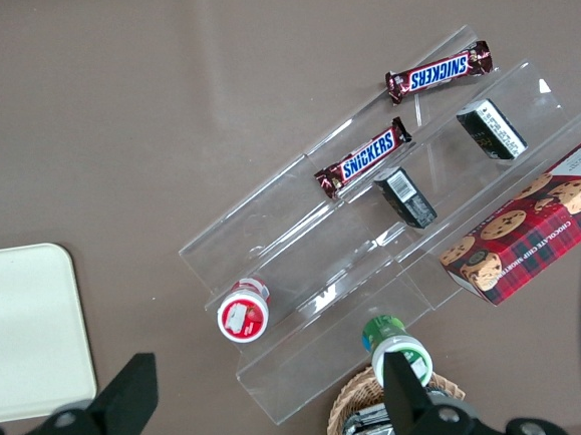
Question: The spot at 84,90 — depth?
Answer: 22.5 inches

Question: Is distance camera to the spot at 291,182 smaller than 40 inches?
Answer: yes

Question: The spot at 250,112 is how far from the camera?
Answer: 22.7 inches

